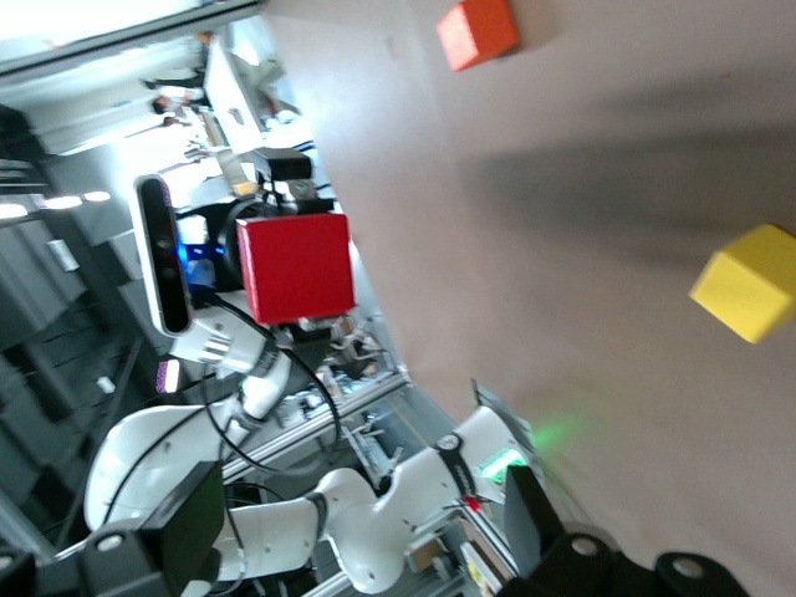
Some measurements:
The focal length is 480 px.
- Scanning the picture right to left like Arabic text, which would you reach first, the yellow cube at pixel [744, 286] or the red block at pixel [294, 255]?
- the yellow cube
- Suppose wrapping paper unrolled sideways across the frame reached the yellow cube at pixel [744, 286] first and the red block at pixel [294, 255] second. Which edge, right or left, did it start at?
- right
